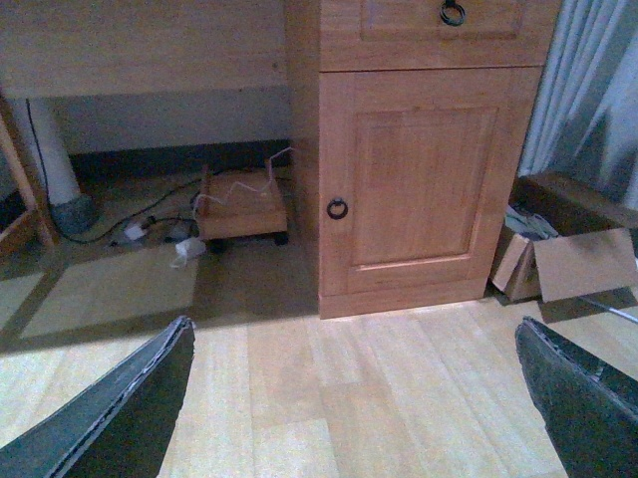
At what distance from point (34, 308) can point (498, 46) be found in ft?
3.845

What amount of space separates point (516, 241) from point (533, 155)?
1.501 feet

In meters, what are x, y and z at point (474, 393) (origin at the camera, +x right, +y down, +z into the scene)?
(0.288, 0.280, 0.734)

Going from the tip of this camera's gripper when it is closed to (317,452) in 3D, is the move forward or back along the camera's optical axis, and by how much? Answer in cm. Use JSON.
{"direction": "forward", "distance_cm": 54.2}

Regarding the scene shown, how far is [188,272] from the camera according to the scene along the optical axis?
109.7 cm

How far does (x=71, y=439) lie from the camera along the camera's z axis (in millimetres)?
62

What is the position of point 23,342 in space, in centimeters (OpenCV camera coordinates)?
(-65.6, 21.8, 87.2)

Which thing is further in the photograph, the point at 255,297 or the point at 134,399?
the point at 255,297

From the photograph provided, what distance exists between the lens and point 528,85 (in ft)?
2.351

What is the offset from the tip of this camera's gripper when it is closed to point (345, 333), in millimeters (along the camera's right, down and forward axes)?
(50, 175, 777)

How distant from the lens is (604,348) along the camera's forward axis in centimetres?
82.7

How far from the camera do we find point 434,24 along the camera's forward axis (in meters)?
0.634

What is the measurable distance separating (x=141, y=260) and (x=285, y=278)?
443 millimetres

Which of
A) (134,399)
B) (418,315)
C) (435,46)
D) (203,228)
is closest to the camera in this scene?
(134,399)

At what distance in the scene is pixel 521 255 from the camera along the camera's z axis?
2.865 ft

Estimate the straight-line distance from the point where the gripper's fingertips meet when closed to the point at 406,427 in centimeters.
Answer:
66.3

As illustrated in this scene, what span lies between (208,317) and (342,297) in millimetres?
320

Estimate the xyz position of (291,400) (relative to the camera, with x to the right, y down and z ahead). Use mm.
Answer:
(-51, 289, 728)

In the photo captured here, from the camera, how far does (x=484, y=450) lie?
64.2 centimetres

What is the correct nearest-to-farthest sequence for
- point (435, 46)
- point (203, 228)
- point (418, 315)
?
point (435, 46) → point (418, 315) → point (203, 228)

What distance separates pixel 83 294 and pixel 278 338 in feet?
1.806

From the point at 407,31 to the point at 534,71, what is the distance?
0.259 meters

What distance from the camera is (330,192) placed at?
2.496 ft

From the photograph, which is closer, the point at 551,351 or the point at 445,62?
the point at 551,351

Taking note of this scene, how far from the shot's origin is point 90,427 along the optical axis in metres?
0.064

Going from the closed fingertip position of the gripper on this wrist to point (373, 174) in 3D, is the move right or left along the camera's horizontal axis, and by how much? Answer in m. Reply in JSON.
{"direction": "right", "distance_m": 0.095}

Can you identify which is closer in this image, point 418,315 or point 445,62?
point 445,62
